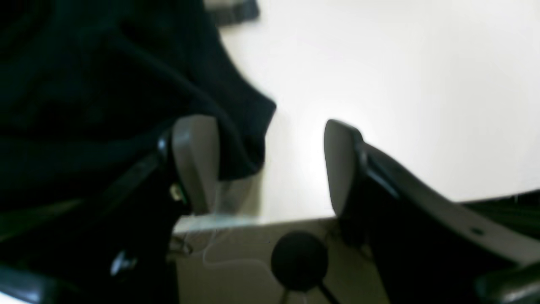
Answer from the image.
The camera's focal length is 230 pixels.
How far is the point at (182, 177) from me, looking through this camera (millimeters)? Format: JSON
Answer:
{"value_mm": 84}
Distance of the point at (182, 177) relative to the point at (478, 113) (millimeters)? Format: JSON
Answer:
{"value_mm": 271}
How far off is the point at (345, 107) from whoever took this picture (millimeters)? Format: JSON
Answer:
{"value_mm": 196}
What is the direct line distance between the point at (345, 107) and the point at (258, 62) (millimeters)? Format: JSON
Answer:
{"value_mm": 82}
